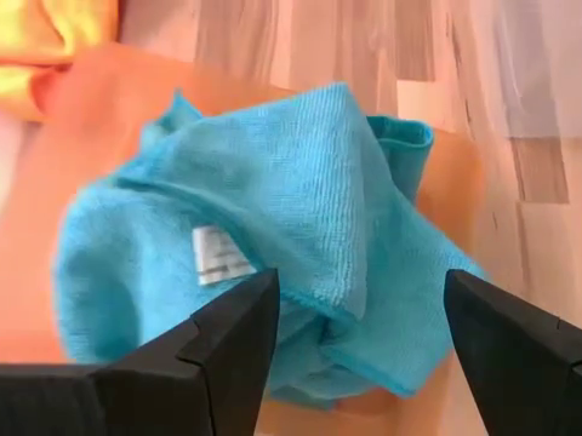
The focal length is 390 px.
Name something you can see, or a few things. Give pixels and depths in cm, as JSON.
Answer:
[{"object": "blue towel", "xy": [268, 206], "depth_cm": 16.2}]

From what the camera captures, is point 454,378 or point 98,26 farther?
point 98,26

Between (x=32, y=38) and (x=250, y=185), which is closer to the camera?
(x=250, y=185)

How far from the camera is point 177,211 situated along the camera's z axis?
6.01 inches

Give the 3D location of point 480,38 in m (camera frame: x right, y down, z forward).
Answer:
(0.159, -0.151, 0.313)

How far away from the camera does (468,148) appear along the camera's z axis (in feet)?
0.947

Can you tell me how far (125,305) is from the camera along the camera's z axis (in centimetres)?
16.7

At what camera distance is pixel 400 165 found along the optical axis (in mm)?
213

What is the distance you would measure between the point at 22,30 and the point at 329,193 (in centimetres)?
28.2

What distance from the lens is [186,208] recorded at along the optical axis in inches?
6.01

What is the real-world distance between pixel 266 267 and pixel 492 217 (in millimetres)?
203

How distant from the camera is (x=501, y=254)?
0.874ft

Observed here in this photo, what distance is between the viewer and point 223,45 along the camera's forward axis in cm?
31.9

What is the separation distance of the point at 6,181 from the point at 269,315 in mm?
284

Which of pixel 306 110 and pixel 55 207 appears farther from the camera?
pixel 55 207

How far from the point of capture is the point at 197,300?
14.2 centimetres

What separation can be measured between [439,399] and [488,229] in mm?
122

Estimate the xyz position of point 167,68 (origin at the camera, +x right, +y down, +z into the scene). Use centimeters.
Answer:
(-9.4, -11.6, 31.5)
